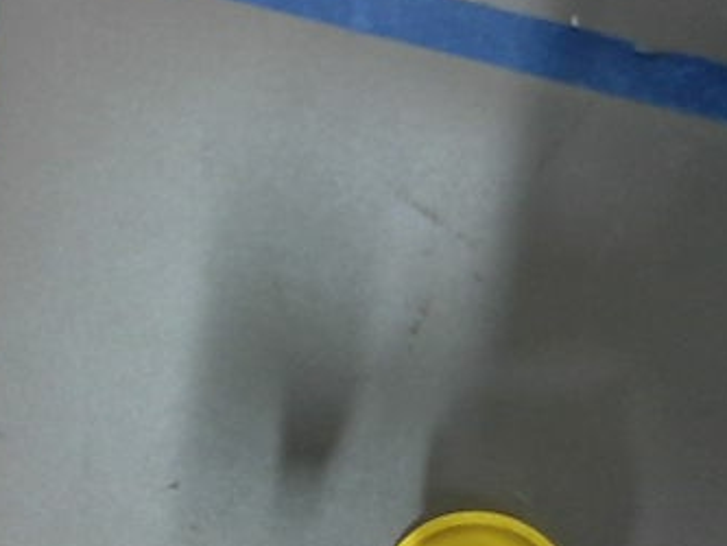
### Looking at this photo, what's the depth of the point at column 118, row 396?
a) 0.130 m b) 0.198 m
b) 0.198 m

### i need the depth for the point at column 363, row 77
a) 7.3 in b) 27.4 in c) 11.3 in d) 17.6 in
a) 7.3 in

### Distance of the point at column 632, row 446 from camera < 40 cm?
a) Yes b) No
a) Yes

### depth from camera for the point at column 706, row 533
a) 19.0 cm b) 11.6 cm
a) 19.0 cm

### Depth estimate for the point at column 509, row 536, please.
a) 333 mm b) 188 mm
b) 188 mm

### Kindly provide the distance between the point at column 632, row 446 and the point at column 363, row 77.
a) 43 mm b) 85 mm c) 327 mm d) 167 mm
b) 85 mm

